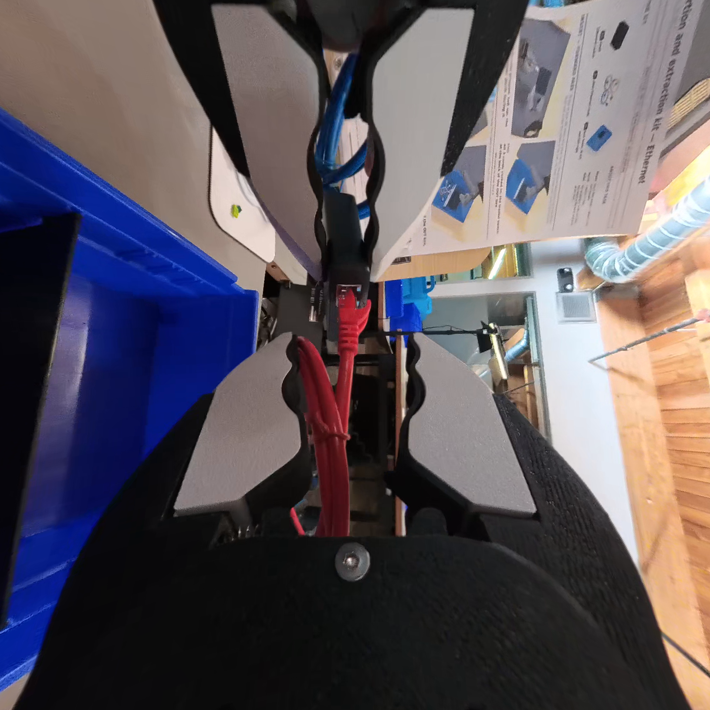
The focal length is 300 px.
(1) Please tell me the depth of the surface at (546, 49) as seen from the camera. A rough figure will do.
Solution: ~40 cm.
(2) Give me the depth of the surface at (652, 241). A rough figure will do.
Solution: ~218 cm.
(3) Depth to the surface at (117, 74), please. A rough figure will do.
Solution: ~26 cm.
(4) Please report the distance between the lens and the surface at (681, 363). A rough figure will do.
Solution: ~288 cm.
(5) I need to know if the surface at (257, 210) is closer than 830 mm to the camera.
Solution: Yep.
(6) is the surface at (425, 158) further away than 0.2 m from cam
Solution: Nope.
